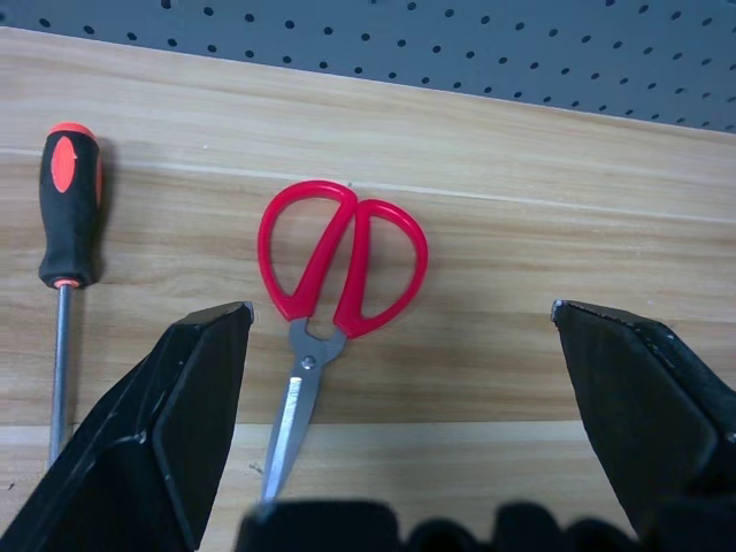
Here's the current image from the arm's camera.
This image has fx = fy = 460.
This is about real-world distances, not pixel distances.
Operator: What's the length of the vector from the point at 575,133 to the point at 458,60? Reply in plain English.
Robot: Between the point at 575,133 and the point at 458,60, the distance is 4.0 inches.
Operator: Is it the point at 236,396 or the point at 676,161 that's farther from the camera? Reply in plain English.
Robot: Checking the point at 236,396 against the point at 676,161, the farther from the camera turns out to be the point at 676,161.
Operator: Could you estimate how far the point at 458,60 is from the camera? Reply in plain English.
Robot: The depth of the point at 458,60 is 12.0 inches.
